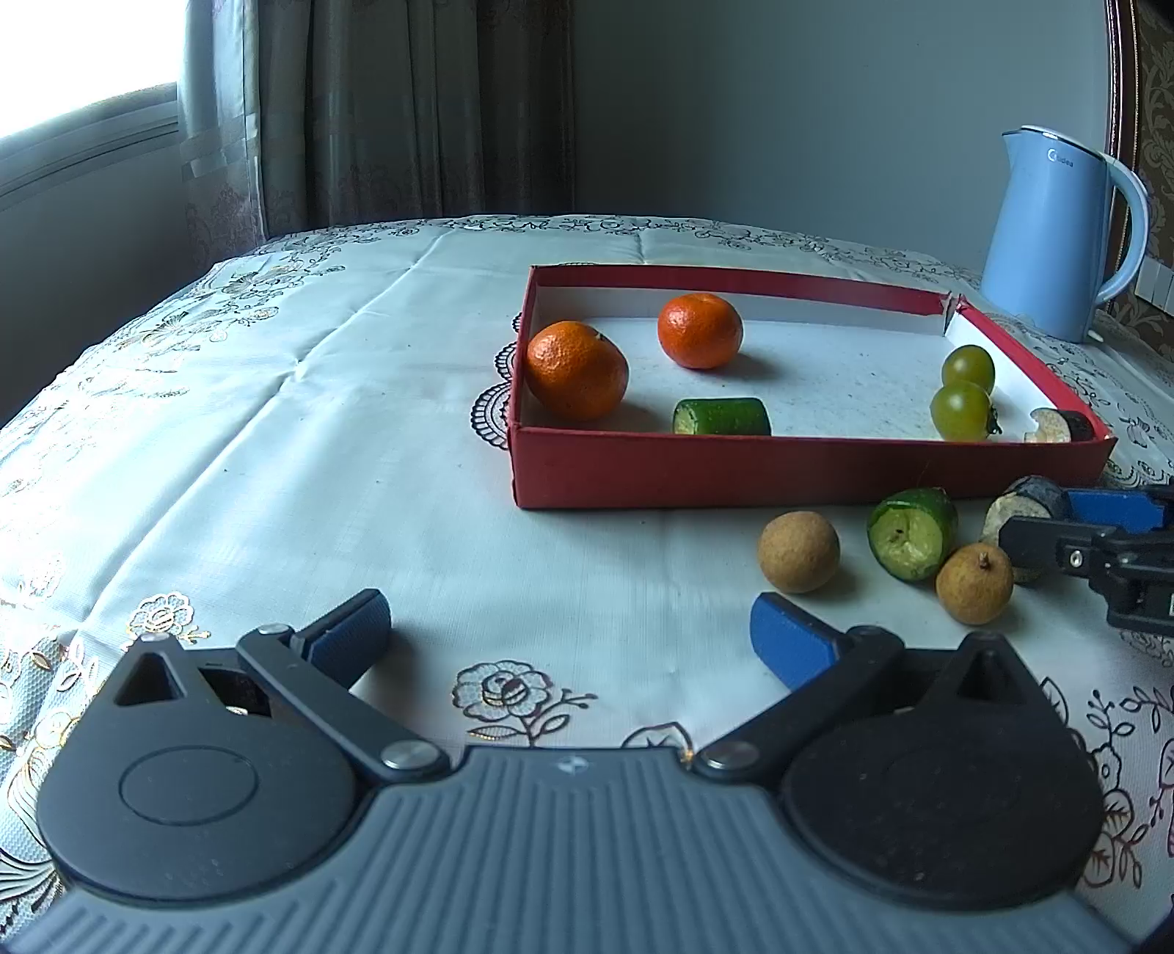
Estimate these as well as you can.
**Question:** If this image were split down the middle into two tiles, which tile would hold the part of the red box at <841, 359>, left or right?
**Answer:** right

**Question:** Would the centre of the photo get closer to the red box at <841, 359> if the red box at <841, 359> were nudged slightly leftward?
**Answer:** yes

